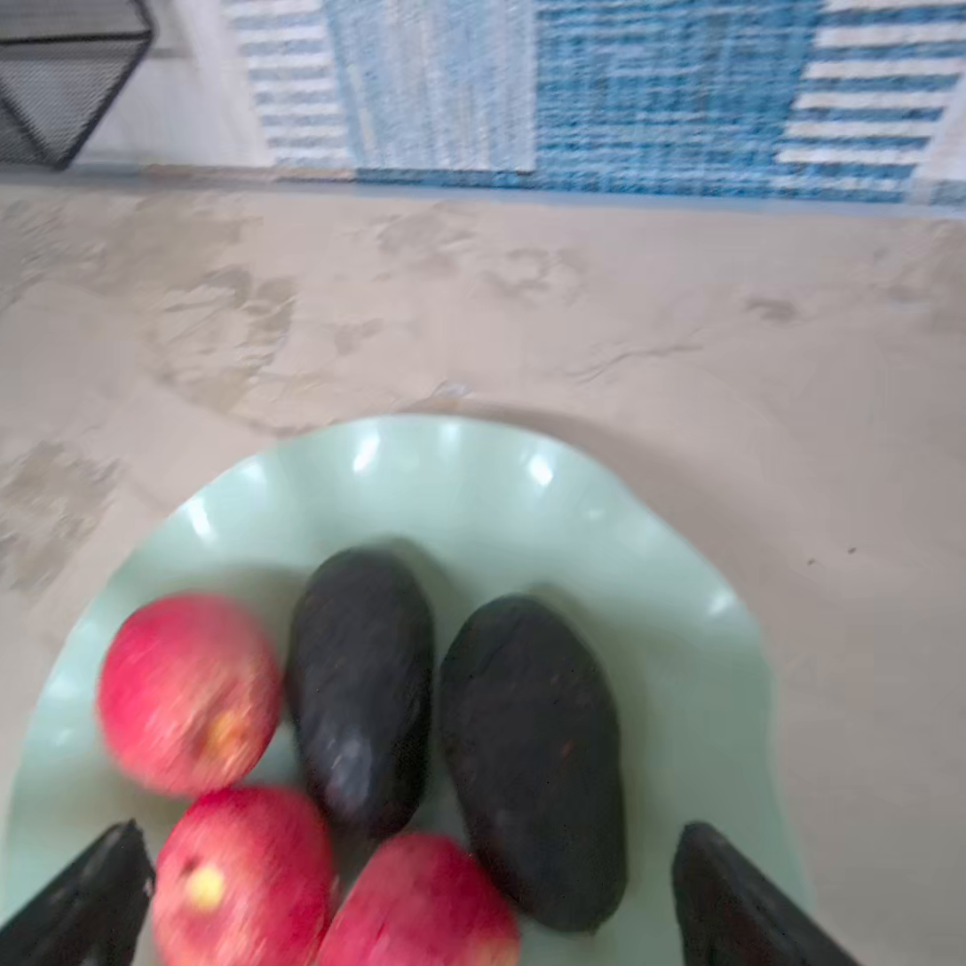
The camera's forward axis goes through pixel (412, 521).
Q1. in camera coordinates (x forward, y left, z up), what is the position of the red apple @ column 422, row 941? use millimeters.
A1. (155, -3, -101)

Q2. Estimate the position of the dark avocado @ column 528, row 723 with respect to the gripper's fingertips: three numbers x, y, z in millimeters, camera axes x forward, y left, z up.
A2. (82, -36, -4)

